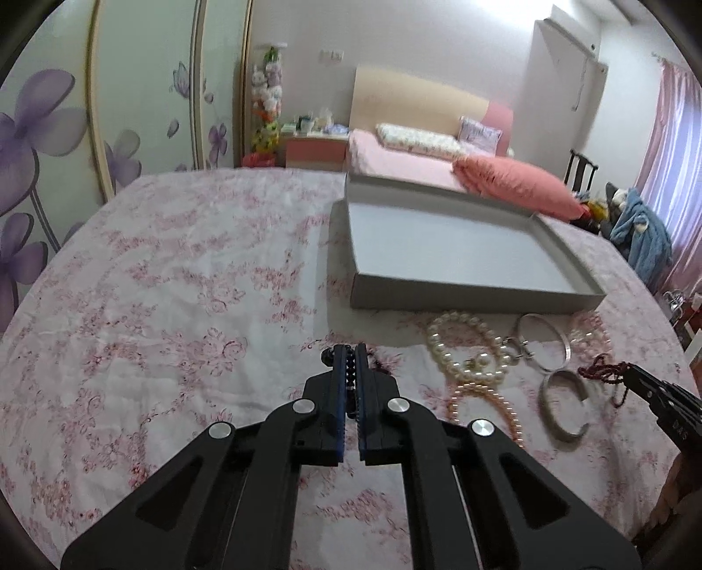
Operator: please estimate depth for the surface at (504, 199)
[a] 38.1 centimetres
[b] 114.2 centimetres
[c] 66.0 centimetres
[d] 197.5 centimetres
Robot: [b] 114.2 centimetres
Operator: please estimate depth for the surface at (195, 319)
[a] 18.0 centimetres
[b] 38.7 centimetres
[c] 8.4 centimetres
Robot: [a] 18.0 centimetres
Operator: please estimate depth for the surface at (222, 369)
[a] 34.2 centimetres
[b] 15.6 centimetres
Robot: [b] 15.6 centimetres
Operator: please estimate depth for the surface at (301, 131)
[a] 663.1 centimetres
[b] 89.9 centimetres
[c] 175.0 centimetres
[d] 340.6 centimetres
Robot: [c] 175.0 centimetres
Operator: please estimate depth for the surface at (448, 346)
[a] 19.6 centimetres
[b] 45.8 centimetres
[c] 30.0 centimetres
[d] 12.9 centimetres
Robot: [a] 19.6 centimetres
